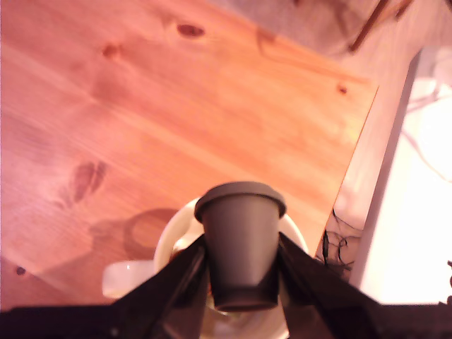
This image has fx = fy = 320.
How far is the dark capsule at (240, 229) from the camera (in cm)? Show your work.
Real size: about 4.4 cm
Edge pixels: (240, 181), (240, 311)
Apparent size = 311 - 181 = 130 px
Distance = focal length * real size / apparent size = 320 * 4.4 / 130 = 10.8 cm
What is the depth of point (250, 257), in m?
0.106
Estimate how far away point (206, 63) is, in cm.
32.3
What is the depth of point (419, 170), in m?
0.289
